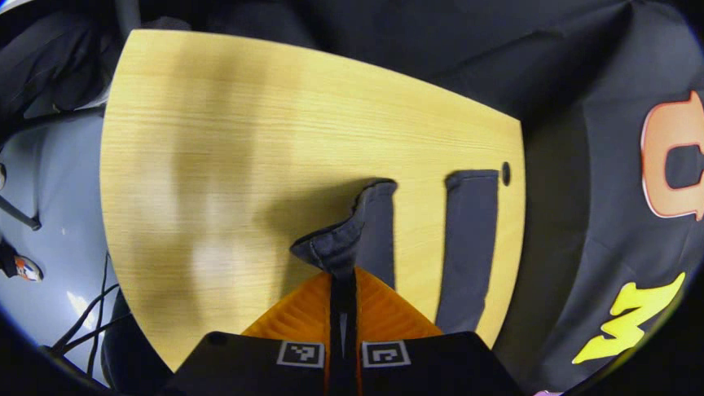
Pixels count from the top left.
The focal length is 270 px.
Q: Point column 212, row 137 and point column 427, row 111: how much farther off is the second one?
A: approximately 5.4 inches
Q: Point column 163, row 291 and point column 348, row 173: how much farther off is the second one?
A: approximately 3.6 inches
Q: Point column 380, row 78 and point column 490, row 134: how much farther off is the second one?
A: approximately 6.0 inches
